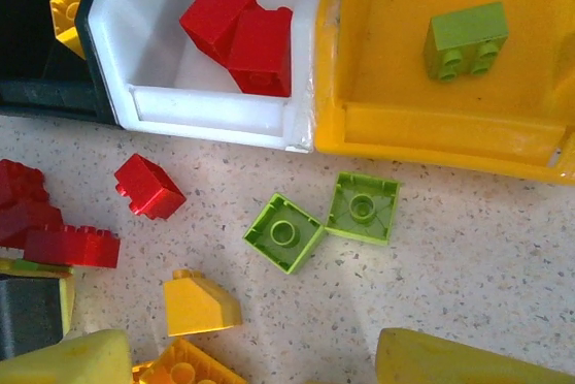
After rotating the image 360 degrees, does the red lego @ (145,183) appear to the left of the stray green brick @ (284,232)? Yes.
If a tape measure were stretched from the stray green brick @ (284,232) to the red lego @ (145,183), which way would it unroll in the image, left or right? Left.
